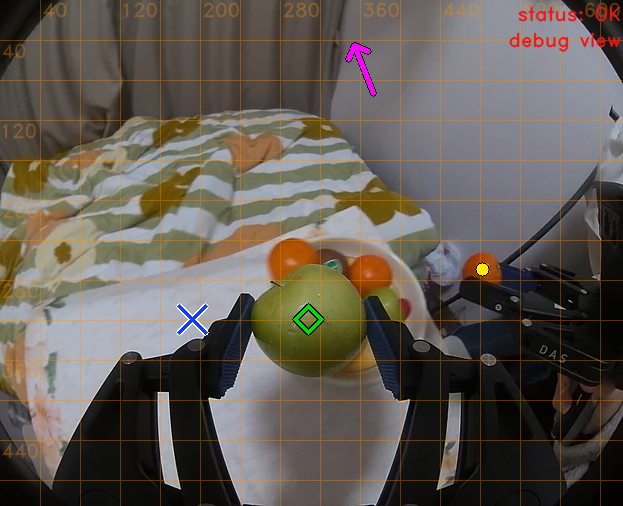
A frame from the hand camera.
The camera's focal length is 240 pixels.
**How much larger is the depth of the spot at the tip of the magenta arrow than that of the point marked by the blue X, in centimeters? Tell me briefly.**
That's about 60.6 centimetres.

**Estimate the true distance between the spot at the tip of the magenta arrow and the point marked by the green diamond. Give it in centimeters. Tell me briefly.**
My estimate is 124.9 centimetres.

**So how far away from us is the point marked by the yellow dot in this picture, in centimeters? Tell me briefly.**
I'd estimate 14.8 centimetres.

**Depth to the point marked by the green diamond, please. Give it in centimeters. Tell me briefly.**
It's 9.2 centimetres away.

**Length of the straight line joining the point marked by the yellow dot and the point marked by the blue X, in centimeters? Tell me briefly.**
Roughly 30.6 centimetres.

